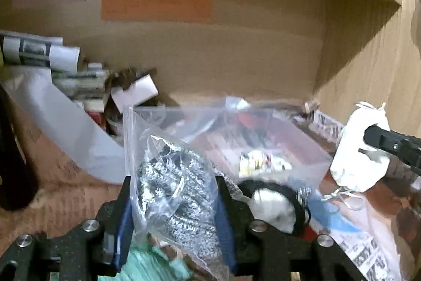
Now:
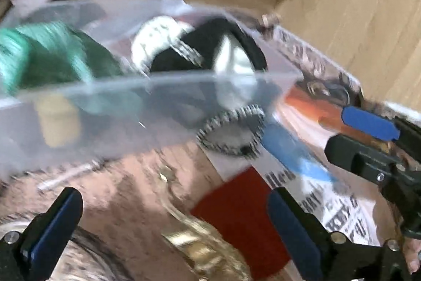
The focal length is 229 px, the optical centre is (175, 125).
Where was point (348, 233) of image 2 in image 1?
[369, 266]
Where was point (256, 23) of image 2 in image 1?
[299, 110]
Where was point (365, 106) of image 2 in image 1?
[389, 169]
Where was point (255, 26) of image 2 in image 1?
[299, 113]
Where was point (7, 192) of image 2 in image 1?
[134, 246]
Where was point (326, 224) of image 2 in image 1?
[352, 260]
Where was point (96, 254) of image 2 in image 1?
out of view
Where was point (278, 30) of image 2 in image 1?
[317, 115]
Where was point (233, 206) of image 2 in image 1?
hidden
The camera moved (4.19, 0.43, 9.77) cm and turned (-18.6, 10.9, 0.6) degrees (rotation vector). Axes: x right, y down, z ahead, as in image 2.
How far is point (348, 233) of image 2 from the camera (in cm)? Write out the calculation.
In image 1: (369, 266)
Lens distortion: too large to triangulate
Depth by eye ≈ 14.0 cm
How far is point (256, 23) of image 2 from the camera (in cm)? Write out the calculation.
In image 1: (299, 110)
Lens distortion: too large to triangulate
Depth by eye ≈ 45.0 cm
